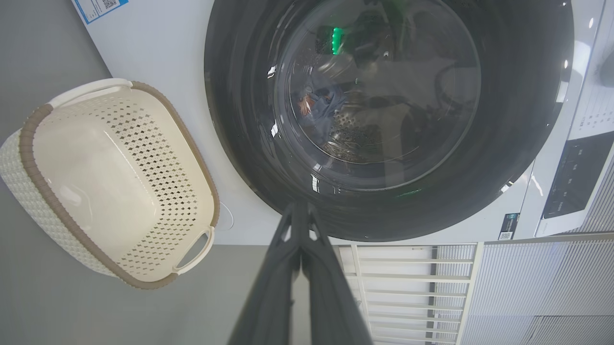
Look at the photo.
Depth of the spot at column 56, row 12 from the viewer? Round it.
0.33 m
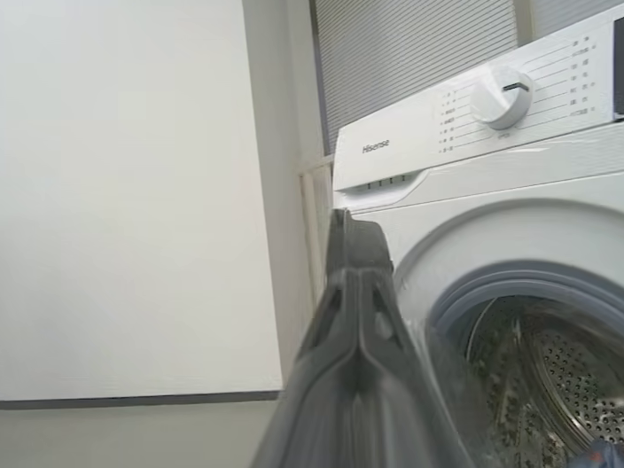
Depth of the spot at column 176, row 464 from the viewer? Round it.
1.35 m
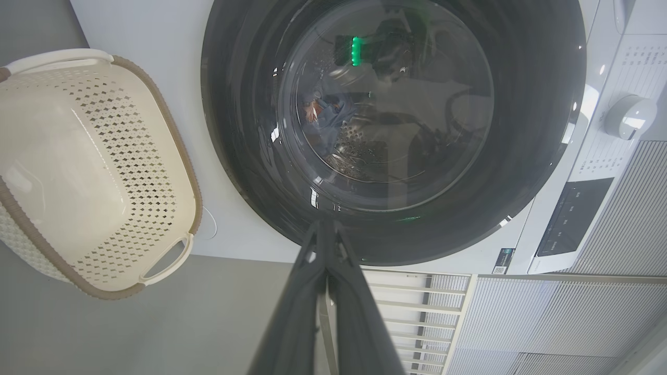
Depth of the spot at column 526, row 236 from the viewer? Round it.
0.39 m
